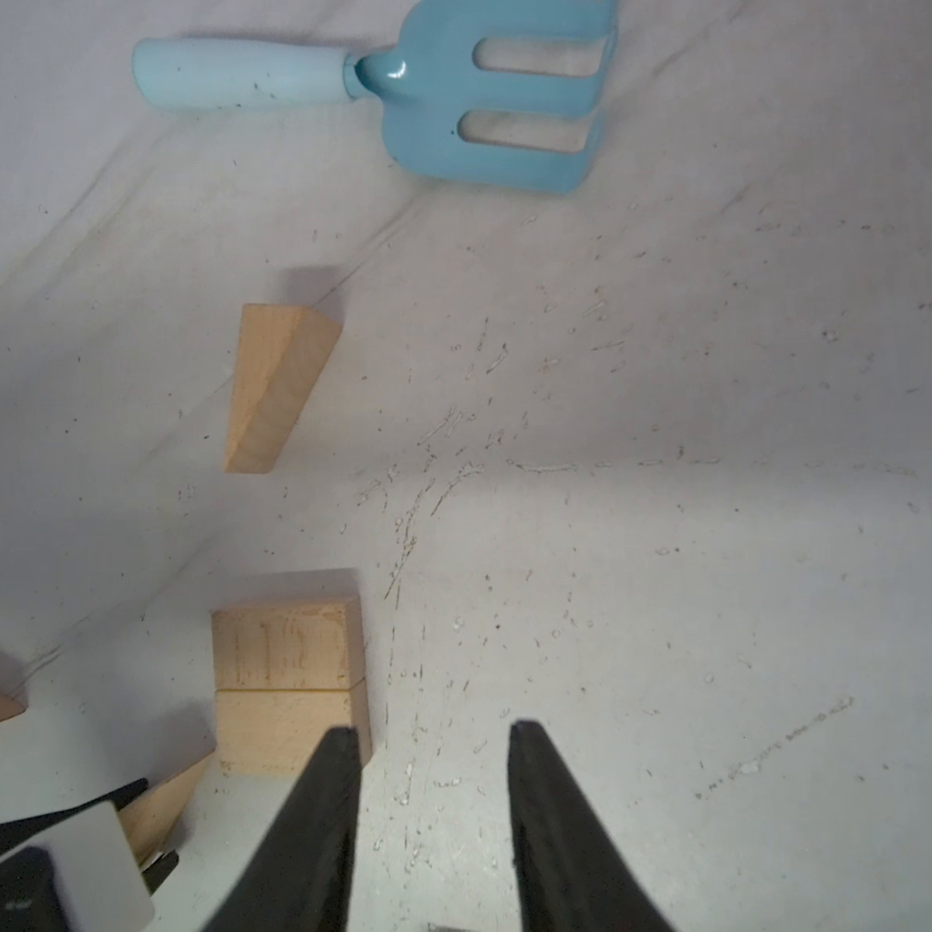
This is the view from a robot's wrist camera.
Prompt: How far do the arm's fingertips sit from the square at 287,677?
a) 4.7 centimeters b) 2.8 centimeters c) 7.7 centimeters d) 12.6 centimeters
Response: d

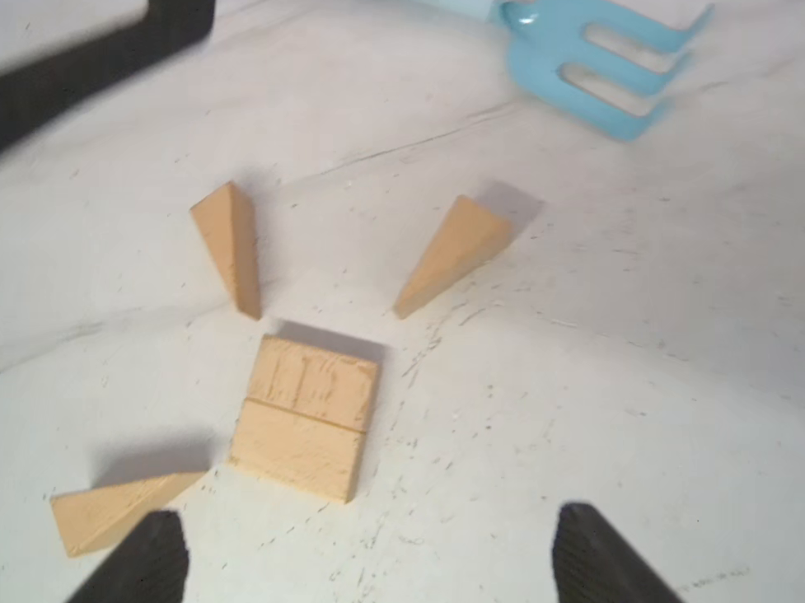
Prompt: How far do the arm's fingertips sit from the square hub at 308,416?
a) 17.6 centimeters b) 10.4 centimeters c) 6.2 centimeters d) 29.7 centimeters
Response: a

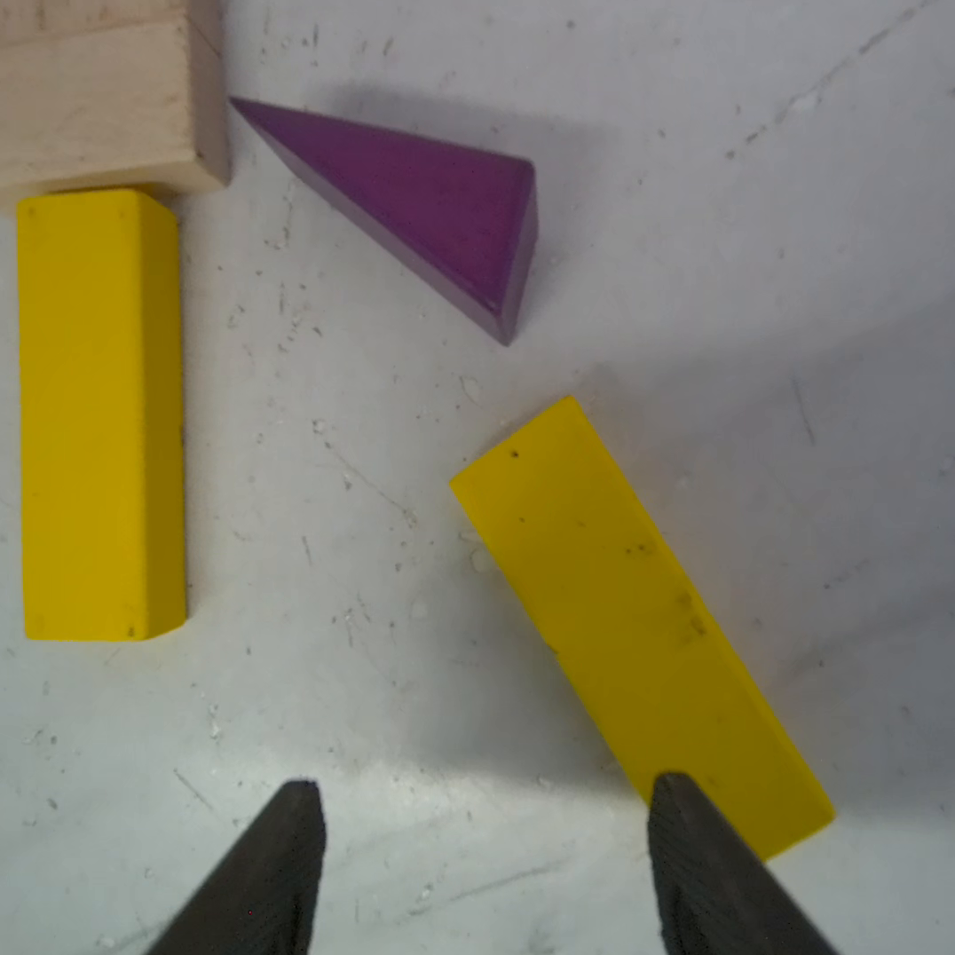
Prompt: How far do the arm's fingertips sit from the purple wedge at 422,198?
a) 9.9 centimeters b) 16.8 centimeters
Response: a

